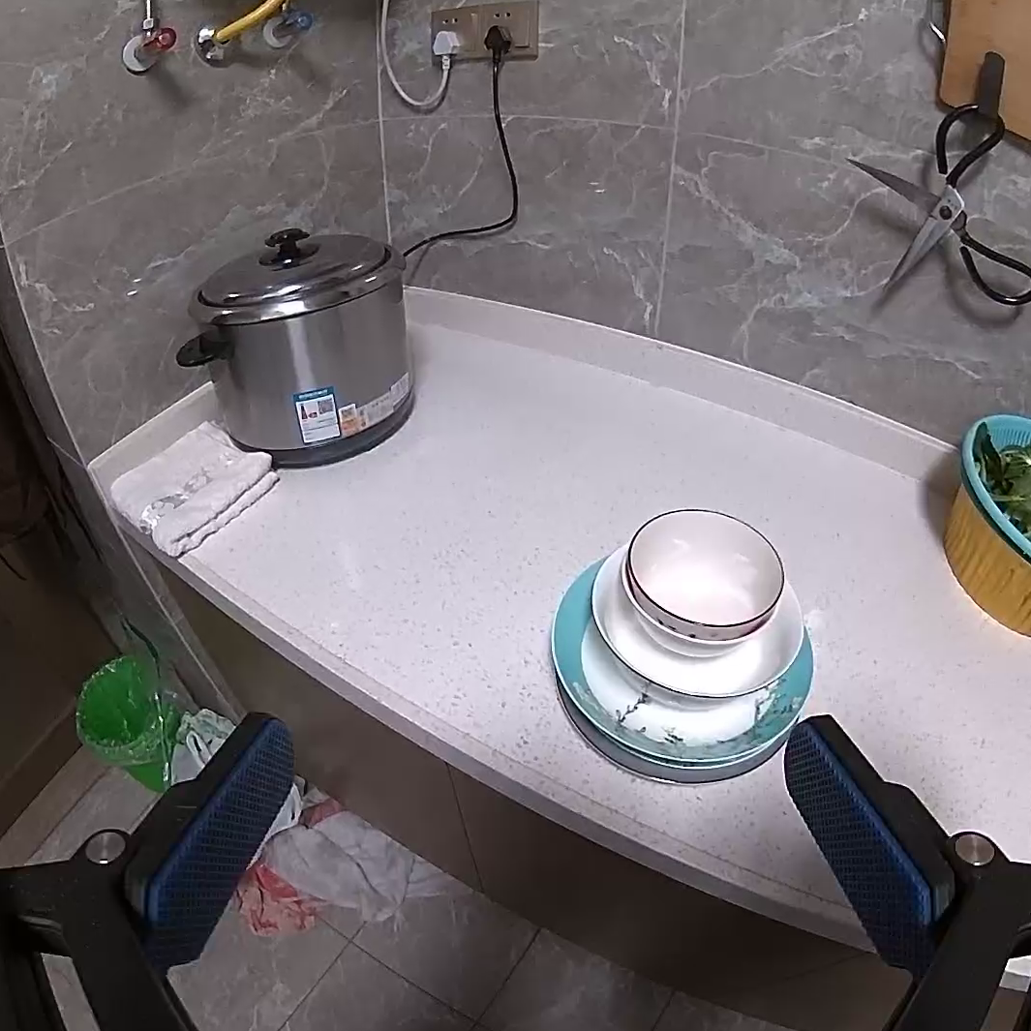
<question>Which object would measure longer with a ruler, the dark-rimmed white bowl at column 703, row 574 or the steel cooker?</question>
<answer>The steel cooker</answer>
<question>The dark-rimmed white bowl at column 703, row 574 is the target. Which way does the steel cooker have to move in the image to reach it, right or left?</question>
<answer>Right</answer>
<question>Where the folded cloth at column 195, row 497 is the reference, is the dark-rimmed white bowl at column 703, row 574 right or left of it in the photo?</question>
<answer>Right</answer>
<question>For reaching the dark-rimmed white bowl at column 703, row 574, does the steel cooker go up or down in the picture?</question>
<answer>Down</answer>
